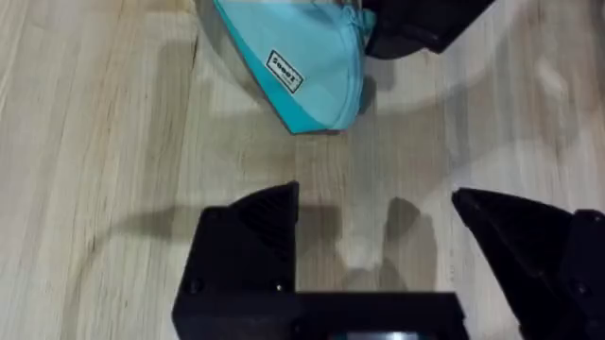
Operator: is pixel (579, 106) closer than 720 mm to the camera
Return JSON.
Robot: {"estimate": true}
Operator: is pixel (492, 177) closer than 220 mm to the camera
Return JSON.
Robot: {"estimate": false}
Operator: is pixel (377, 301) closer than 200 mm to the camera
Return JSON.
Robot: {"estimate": true}
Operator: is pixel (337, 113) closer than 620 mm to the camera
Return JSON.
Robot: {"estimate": true}
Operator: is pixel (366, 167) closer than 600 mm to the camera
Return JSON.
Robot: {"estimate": true}
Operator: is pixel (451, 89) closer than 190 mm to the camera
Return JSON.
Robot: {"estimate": false}
